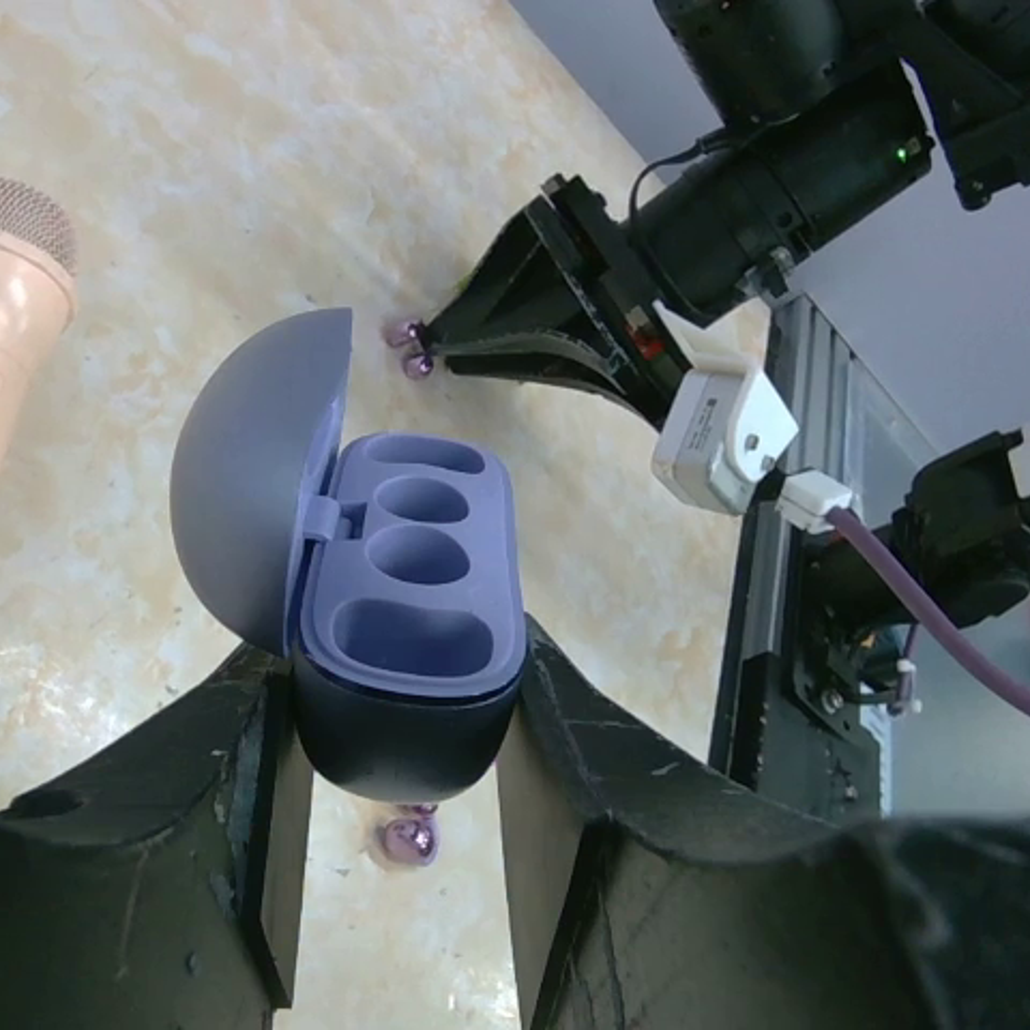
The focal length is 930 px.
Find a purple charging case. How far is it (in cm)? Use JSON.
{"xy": [344, 548], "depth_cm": 11.9}
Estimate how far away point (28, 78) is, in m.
0.363
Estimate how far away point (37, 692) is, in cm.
28.1
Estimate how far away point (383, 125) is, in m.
0.504
